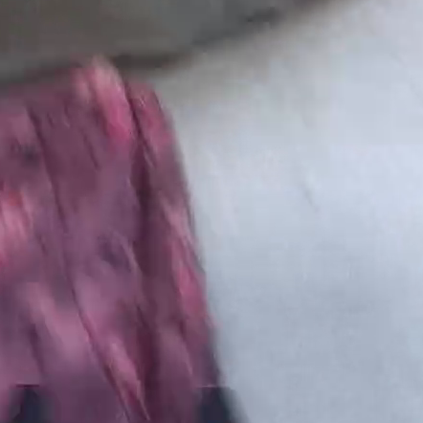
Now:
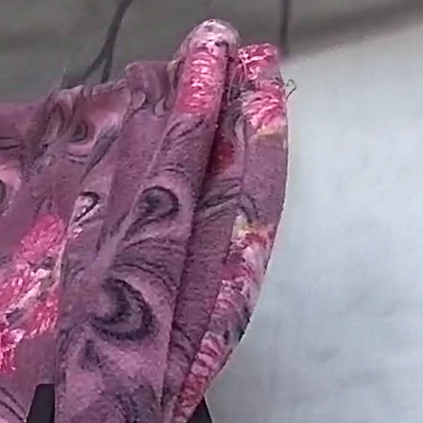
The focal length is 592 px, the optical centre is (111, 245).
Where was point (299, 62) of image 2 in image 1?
out of view
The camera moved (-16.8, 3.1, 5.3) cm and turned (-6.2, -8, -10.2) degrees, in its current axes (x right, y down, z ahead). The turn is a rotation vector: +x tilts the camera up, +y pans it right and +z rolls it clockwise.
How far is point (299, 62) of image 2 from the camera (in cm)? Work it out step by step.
Match in image 1: out of view, so can't triangulate
Estimated depth: about 29.8 cm
